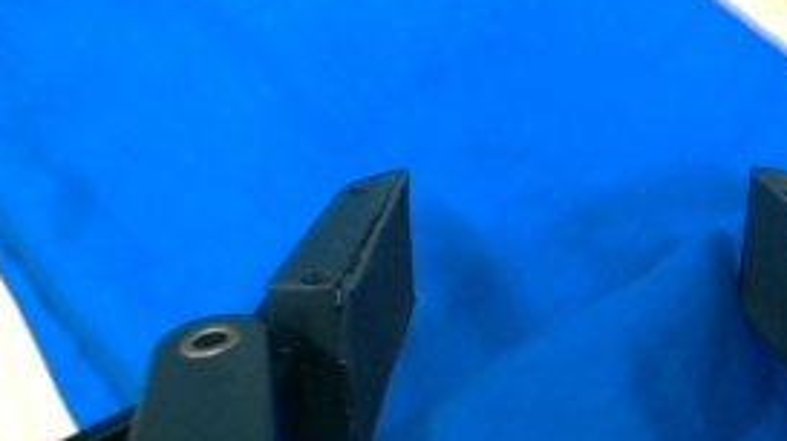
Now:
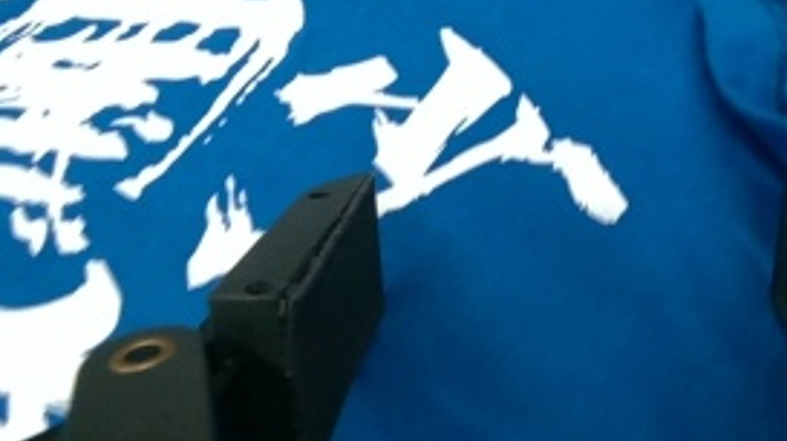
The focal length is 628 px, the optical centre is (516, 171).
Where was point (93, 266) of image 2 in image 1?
out of view
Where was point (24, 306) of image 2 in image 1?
out of view
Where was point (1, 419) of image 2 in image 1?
out of view
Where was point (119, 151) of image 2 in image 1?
out of view
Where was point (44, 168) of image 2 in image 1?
out of view
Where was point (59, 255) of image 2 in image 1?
out of view
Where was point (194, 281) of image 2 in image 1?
out of view
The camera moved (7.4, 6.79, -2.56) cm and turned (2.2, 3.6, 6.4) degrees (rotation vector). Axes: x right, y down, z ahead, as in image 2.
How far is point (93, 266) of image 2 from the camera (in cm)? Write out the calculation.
Match in image 1: out of view, so can't triangulate
Estimated depth ≈ 9.5 cm
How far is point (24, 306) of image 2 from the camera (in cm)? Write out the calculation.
Match in image 1: out of view, so can't triangulate
Estimated depth ≈ 9.2 cm
